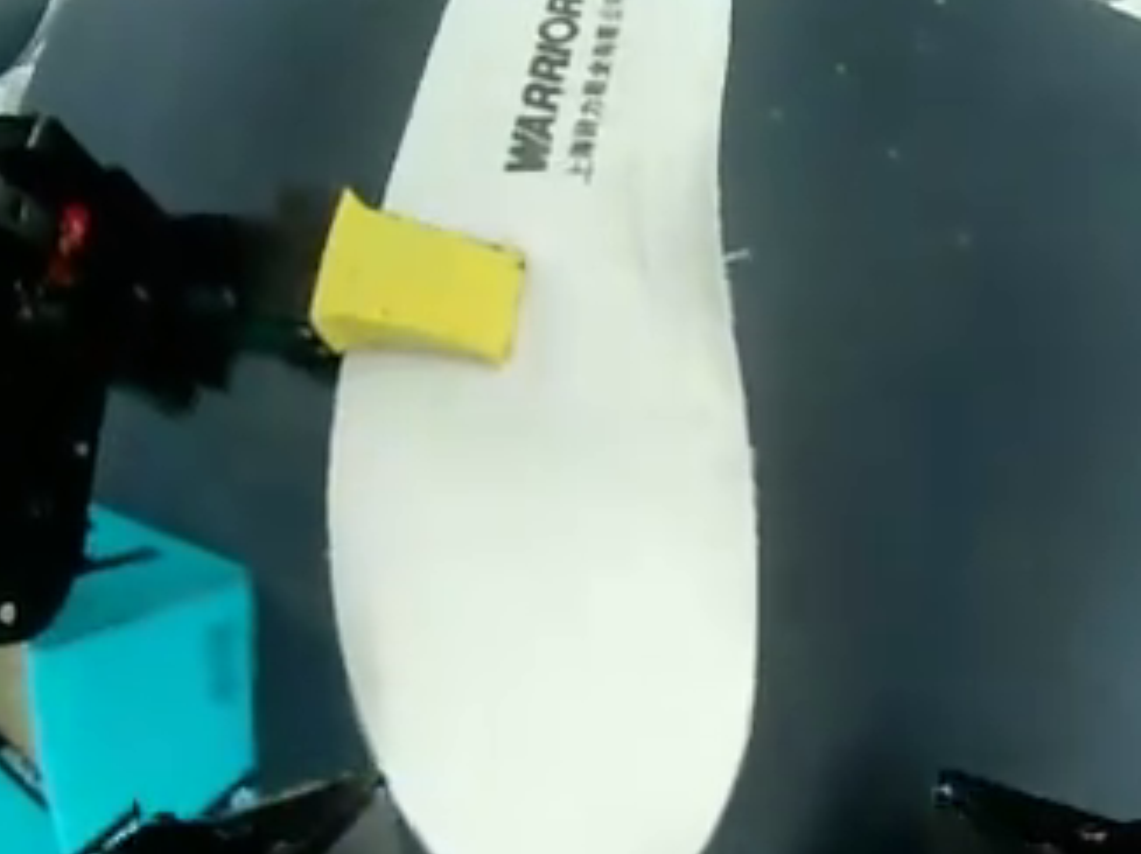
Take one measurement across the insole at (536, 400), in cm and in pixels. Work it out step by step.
Actual span ≈ 8.0 cm
Edge pixels: (337, 400), (743, 400)
Span in pixels = 743 − 337 = 406 px
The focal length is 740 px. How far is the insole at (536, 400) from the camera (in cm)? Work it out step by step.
Distance = focal length × actual span ÷ span in pixels = 740 × 8.0 ÷ 406 = 14.6 cm
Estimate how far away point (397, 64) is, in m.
0.305
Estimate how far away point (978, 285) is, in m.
0.275
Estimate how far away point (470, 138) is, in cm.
13.8
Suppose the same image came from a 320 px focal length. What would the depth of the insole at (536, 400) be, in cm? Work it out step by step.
Distance = focal length × actual span ÷ span in pixels = 320 × 8.0 ÷ 406 = 6.3 cm
